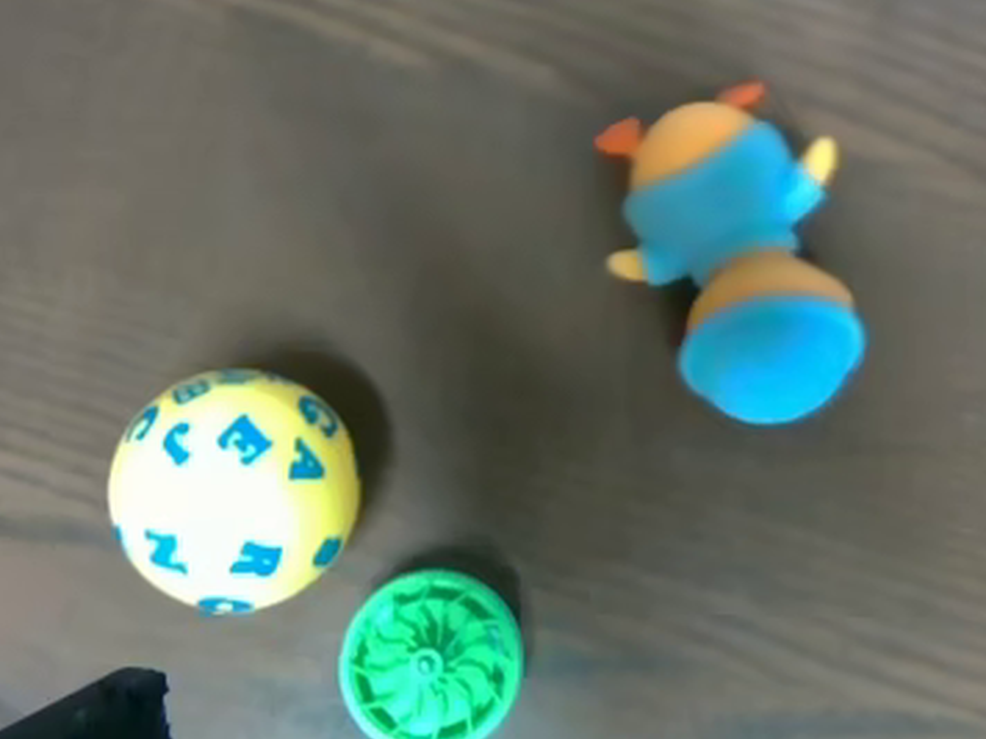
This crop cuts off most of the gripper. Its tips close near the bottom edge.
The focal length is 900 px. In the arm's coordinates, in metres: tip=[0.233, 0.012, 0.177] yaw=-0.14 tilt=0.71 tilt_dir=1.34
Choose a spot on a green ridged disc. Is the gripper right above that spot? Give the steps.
Green ridged disc: pixel (433, 657)
Where the gripper would land: (535, 661)
Error right in the image ≈ -0.030 m
Error up in the image ≈ 0.002 m
Image right, in the arm's axes = (cos(yaw), sin(yaw)) = (cos(-0.14), sin(-0.14)) = (0.990, -0.140)
Image up, in the arm's axes = (-sin(yaw), cos(yaw)) = (0.140, 0.990)
Move = error right * image right + error up * image up = -0.030 * (0.990, -0.140) + 0.002 * (0.140, 0.990) = (-0.029, 0.006) m
New position = tip + move = (0.233, 0.012) + (-0.029, 0.006) = (0.204, 0.018) m
Distance to move = sqrt((-0.029)^2 + 0.006^2) = 0.030 m
Lined up (within 0.02 m)? 0.030 >= 0.02, so no
